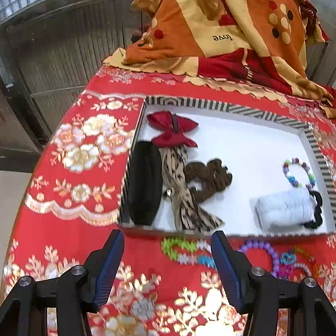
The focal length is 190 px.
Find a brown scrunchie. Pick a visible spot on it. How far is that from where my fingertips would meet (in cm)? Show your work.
Where the fingertips would meet: pixel (166, 238), depth: about 13.1 cm
Brown scrunchie: pixel (209, 179), depth: about 23.6 cm
Ahead = object depth - fingertip depth = 23.6 - 13.1 = 10.5 cm
Right of the fingertips: about 5.5 cm
Down from the fingertips: about -4.8 cm
Straight-line distance = sqrt(ahead^2 + right^2 + down^2) = sqrt(10.5^2 + 5.5^2 + (-4.8)^2) = 12.8 cm
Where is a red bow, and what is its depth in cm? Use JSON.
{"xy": [172, 130], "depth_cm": 26.9}
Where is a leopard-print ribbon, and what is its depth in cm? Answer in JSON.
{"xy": [184, 201], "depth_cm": 22.7}
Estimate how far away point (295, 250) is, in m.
0.21
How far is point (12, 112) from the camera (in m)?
0.77
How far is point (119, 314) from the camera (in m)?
0.18
